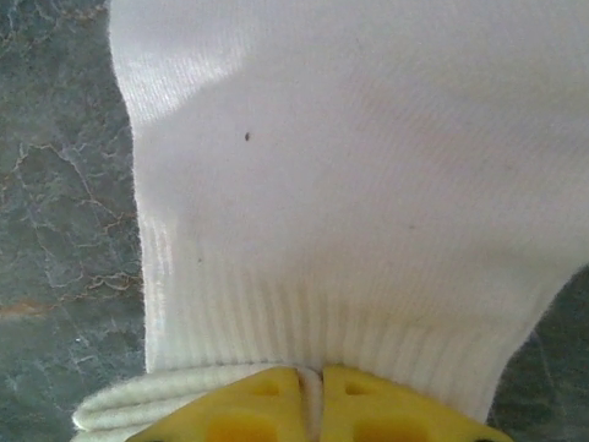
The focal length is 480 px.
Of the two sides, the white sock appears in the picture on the right.
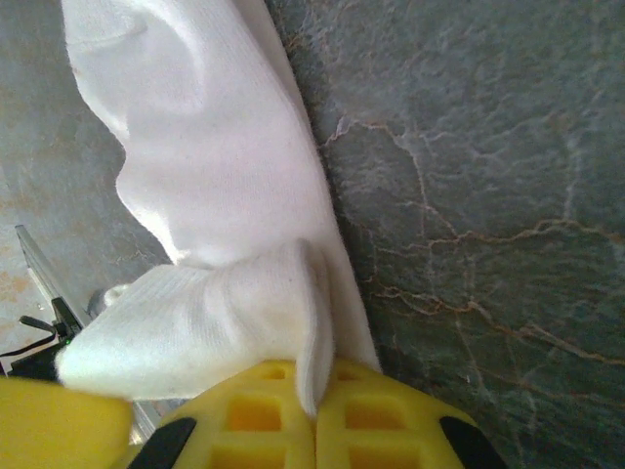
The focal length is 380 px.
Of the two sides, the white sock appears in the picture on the left.
